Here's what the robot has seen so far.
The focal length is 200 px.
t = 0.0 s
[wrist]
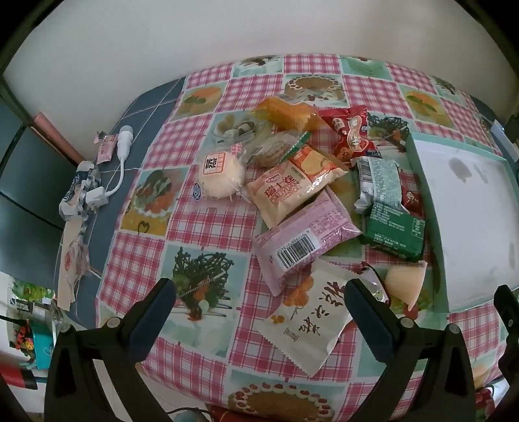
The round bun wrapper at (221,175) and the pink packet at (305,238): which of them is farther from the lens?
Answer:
The round bun wrapper
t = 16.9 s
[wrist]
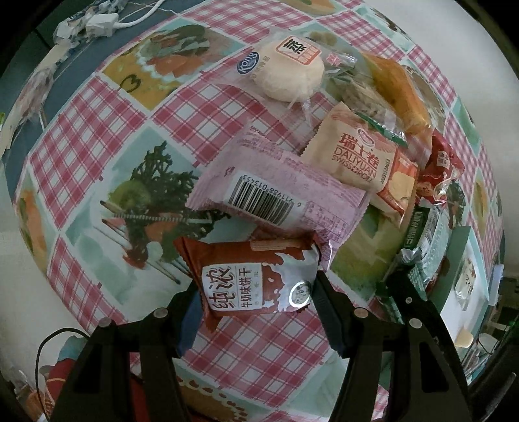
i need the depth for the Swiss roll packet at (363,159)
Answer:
11.7 cm
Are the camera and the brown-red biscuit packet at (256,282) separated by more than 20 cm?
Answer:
Nope
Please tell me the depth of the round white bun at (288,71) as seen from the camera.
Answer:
9.8 cm
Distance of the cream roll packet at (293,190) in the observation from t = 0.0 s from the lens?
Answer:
20.0 cm
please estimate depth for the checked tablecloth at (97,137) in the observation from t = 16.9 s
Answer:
11.7 cm
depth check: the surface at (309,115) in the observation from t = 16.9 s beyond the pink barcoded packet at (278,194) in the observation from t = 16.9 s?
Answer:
Yep
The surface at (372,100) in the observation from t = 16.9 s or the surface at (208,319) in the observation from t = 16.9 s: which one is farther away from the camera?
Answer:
The surface at (372,100) in the observation from t = 16.9 s
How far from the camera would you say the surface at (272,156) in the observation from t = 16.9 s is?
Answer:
10.2 cm
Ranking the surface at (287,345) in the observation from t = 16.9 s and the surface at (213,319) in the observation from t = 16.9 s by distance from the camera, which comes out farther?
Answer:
The surface at (287,345) in the observation from t = 16.9 s
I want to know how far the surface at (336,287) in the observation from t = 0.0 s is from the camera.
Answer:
14.3 cm
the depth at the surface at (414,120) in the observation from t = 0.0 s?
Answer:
22.8 cm
